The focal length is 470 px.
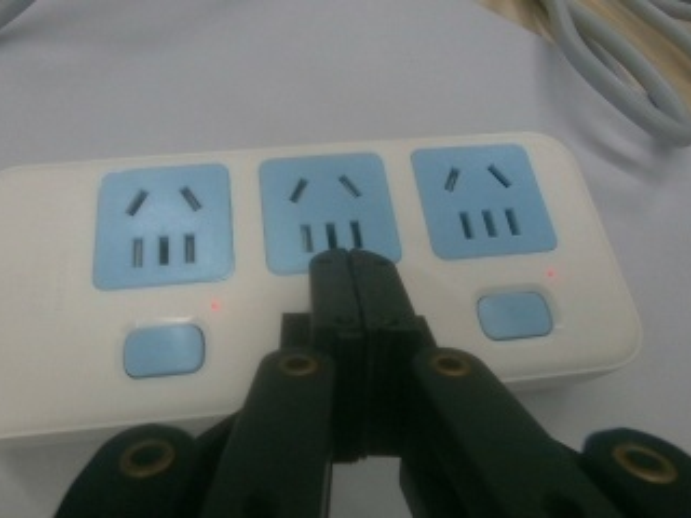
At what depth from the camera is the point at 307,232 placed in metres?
0.12

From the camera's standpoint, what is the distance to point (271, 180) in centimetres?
12.6

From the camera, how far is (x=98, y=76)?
6.80 inches

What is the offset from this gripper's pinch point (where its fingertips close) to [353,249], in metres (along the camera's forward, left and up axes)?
(0.006, -0.003, 0.009)

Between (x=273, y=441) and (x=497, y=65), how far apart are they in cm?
18.7

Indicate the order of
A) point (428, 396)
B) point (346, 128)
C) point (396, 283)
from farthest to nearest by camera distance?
point (346, 128), point (396, 283), point (428, 396)

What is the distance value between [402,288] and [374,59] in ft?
0.44

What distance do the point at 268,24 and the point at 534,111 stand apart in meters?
0.11

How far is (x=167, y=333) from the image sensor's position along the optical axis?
107 mm

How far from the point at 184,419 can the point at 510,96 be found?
0.548 ft

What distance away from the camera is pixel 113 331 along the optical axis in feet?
0.35

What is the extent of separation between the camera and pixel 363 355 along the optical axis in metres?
0.08

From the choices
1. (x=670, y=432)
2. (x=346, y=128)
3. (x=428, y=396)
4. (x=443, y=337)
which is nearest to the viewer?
(x=428, y=396)

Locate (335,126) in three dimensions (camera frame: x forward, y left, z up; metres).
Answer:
(0.175, 0.004, 0.050)

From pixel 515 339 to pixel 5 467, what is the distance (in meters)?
0.14

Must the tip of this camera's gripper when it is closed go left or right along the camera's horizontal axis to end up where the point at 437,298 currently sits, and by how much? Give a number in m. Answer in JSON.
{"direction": "right", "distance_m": 0.023}

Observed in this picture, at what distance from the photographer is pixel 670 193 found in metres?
0.18

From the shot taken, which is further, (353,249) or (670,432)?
(670,432)

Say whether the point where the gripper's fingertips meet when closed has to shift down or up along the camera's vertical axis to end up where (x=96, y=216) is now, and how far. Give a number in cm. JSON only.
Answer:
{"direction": "up", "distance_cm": 1.7}

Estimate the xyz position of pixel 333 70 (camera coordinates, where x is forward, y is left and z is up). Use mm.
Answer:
(187, 5, 75)

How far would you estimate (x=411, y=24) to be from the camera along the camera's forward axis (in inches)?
7.94

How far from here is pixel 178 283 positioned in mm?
112

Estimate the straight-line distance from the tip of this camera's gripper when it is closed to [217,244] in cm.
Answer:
3.4

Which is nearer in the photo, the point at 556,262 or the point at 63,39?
the point at 556,262

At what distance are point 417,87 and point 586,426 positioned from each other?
0.13 m

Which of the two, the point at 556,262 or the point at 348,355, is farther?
the point at 556,262

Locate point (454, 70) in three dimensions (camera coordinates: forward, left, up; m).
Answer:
(0.193, -0.044, 0.076)
